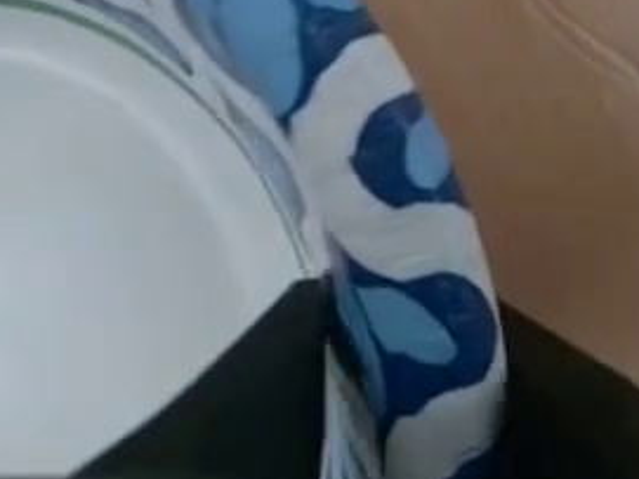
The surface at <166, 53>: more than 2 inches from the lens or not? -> Yep.
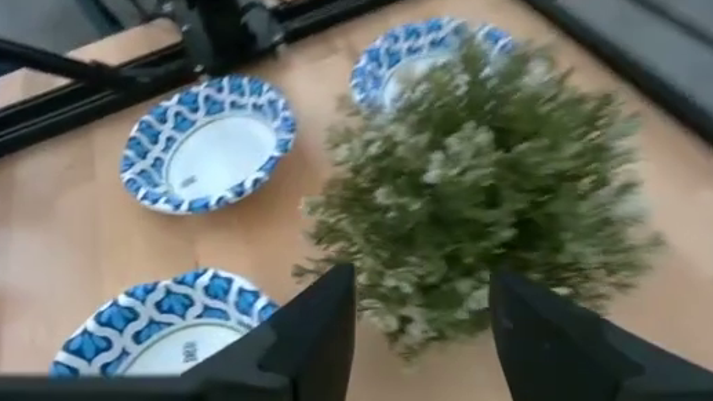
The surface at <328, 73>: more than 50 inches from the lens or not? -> Nope.
